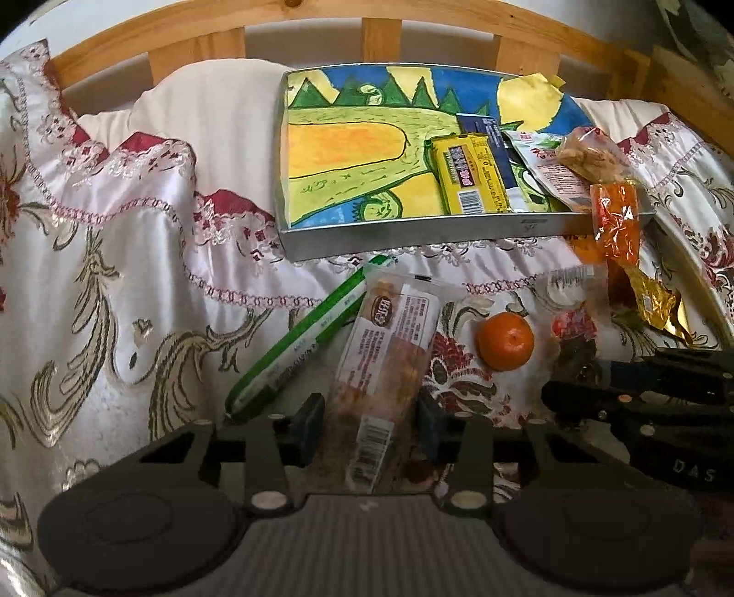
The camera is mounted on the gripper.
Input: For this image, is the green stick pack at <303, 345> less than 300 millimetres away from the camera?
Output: Yes.
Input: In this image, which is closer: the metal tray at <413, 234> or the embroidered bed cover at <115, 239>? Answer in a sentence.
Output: The embroidered bed cover is nearer the lens.
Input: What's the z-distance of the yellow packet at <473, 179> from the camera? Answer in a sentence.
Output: The depth is 251 millimetres.
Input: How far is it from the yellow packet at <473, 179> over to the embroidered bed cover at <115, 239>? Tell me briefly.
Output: Estimated: 262 millimetres.
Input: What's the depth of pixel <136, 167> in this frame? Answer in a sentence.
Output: I'd estimate 188 millimetres.
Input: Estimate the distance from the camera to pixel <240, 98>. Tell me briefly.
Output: Approximately 265 millimetres.
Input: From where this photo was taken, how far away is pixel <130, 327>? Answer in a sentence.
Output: Its depth is about 135 millimetres.
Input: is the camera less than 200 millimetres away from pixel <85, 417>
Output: Yes.
